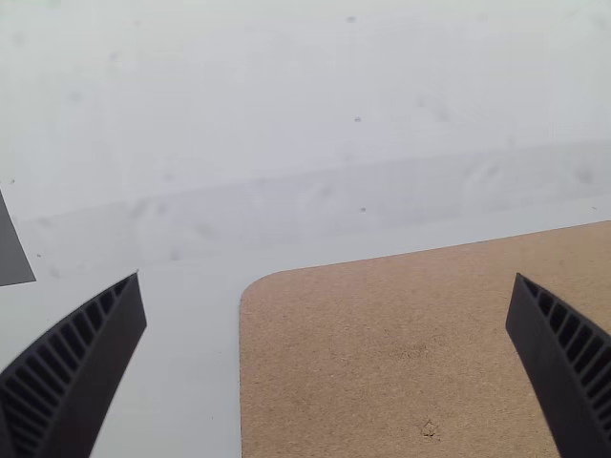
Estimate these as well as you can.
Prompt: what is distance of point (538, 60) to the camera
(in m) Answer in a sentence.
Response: Point (538, 60) has a depth from the camera of 0.700 metres.

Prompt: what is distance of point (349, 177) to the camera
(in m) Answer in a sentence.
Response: Point (349, 177) has a depth from the camera of 0.790 metres.

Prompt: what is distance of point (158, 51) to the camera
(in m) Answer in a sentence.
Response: Point (158, 51) has a depth from the camera of 0.642 metres.

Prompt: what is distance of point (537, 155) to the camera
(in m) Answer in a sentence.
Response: Point (537, 155) has a depth from the camera of 0.798 metres.

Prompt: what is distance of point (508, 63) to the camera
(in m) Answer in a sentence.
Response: Point (508, 63) has a depth from the camera of 0.701 metres.

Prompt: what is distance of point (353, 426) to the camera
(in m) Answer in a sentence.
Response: Point (353, 426) has a depth from the camera of 0.321 metres.

